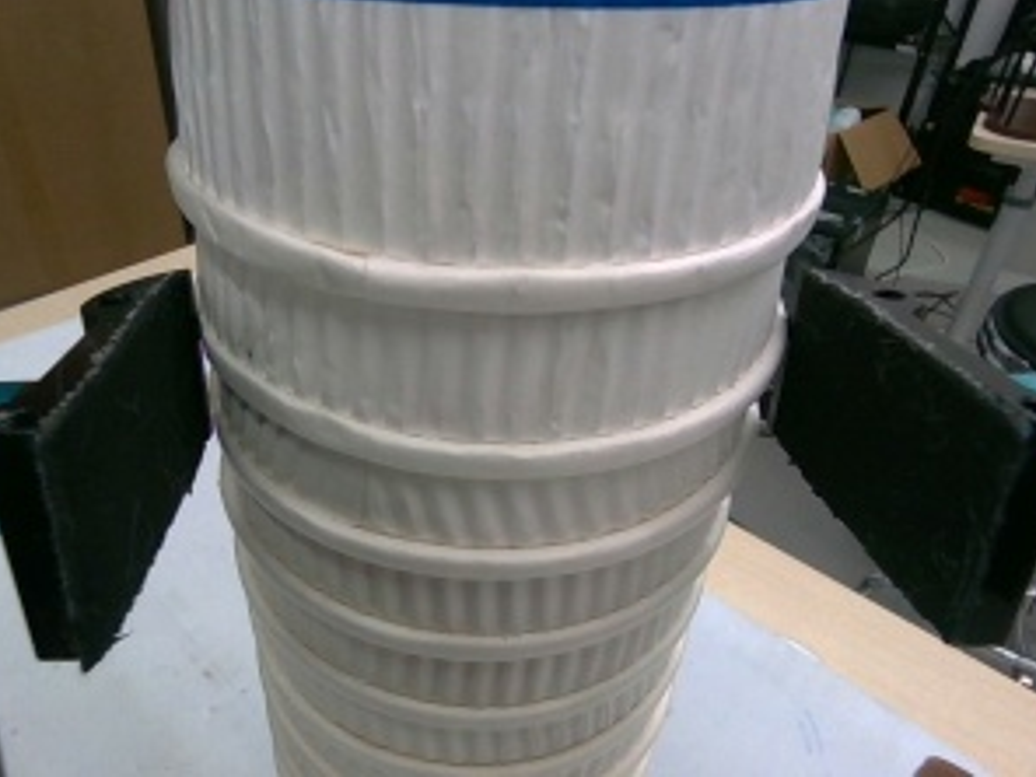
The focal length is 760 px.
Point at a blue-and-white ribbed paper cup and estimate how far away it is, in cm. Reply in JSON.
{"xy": [495, 155], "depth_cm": 5.6}
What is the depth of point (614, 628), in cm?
8.3
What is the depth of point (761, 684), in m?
0.35
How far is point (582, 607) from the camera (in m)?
0.08
